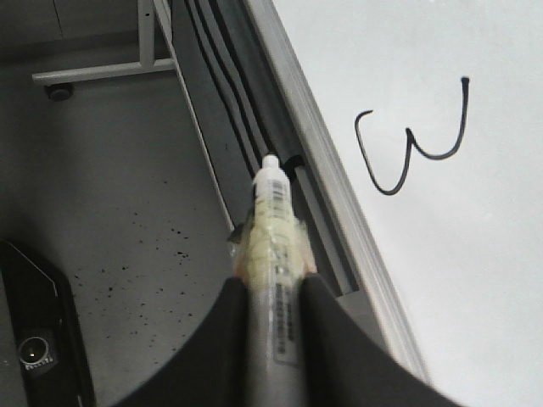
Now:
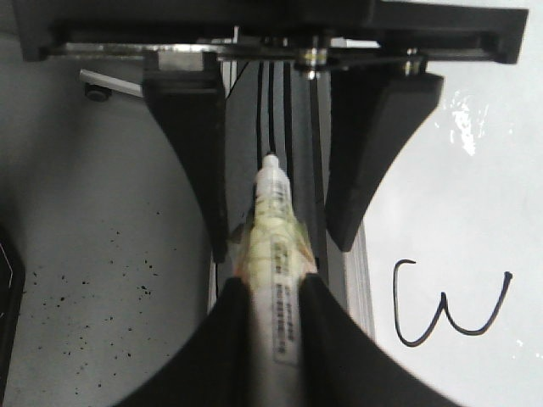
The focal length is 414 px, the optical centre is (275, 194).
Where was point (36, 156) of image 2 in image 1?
[30, 172]
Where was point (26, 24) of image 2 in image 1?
out of view
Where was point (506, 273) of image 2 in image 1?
[463, 79]
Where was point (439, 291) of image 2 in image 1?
[403, 128]
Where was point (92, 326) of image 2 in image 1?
[146, 302]
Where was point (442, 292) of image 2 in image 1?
[406, 129]
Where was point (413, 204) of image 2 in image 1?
[353, 51]
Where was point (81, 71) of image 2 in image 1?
[34, 76]
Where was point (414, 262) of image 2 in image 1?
[371, 111]
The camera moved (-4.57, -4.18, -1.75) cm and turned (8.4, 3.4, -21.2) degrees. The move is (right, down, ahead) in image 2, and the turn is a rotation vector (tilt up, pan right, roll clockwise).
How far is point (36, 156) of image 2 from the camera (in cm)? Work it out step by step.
Same point in image 1: (30, 172)
Lens distortion: small
Corrected for the turn = (30, 172) rotated by (-8.4, -3.4, 21.2) degrees = (14, 138)
Shift in x = 14 - 36 = -22 px
Pixels from centre = 14 - 275 = -261 px
Depth = (focal length * move right - pixels from centre * move ahead) / shift = (414 * (-4.57) - (-261) * (-1.75)) / (-22) = (-1891.98 - 456.75) / (-22) = -2348.73 / (-22) = 106.8 cm
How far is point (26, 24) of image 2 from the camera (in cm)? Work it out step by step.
Same point in image 1: out of view, so can't triangulate
Depth: about 10.8 cm
